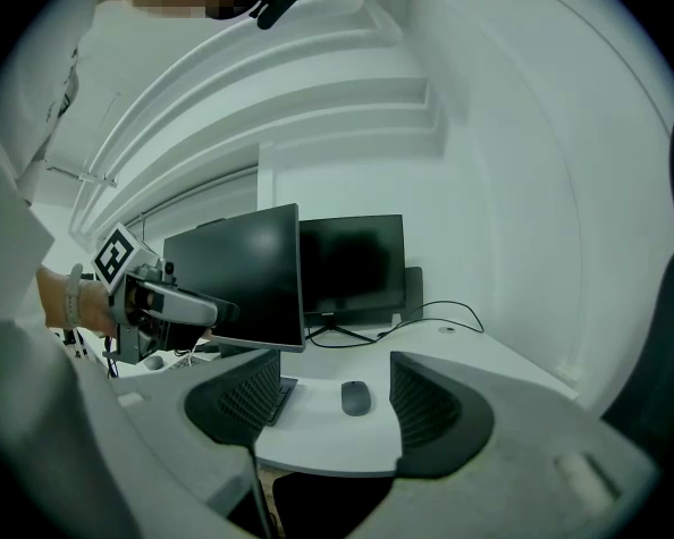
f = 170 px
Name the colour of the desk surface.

White

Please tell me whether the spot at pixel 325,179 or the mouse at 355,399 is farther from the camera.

the spot at pixel 325,179

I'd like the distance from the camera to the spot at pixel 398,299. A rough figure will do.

66 cm

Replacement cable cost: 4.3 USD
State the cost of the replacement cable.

4.3 USD

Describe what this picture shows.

A wide-angle view from a gripper shows a white desk with monitors, a keyboard and a mouse, while a hand at the left holds another gripper device with a black-and-white marker on it.

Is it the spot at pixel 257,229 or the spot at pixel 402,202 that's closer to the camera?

the spot at pixel 257,229

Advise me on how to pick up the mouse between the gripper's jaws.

Grip it gently by its two sides and lift it straight up.

